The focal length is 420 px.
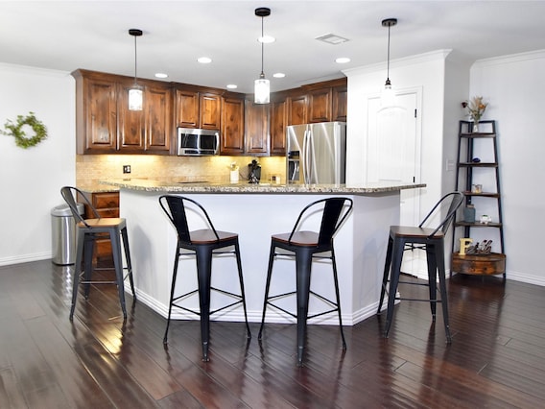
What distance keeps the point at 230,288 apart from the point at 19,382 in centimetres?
142

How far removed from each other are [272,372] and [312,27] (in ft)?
8.61

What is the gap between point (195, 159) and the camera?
646 centimetres

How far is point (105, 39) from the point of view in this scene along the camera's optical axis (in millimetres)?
3704

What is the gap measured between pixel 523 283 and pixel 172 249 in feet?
11.8

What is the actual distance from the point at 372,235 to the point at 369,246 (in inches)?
3.4

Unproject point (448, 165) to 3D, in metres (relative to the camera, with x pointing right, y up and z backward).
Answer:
(1.82, 0.40, -4.40)

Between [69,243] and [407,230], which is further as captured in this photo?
[69,243]

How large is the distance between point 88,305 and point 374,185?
8.13 ft

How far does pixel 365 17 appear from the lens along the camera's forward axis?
3204mm

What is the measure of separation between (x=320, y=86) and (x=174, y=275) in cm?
368

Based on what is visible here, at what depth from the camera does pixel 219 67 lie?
483 centimetres

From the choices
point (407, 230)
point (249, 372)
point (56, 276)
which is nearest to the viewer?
point (249, 372)

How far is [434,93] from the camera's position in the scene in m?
4.28

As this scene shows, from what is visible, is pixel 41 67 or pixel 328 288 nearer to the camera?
pixel 328 288

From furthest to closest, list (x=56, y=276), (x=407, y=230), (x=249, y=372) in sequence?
(x=56, y=276) > (x=407, y=230) > (x=249, y=372)

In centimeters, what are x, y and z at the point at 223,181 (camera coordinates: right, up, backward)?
(-81, 37, -689)

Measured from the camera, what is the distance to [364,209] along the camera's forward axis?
310 centimetres

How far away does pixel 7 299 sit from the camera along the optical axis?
3.58 metres

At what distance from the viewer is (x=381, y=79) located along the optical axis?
472 centimetres

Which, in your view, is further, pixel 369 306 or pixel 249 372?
pixel 369 306

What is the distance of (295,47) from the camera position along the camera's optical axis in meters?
4.02

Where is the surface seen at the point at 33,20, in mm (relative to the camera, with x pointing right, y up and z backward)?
(-1854, 1423, -3206)
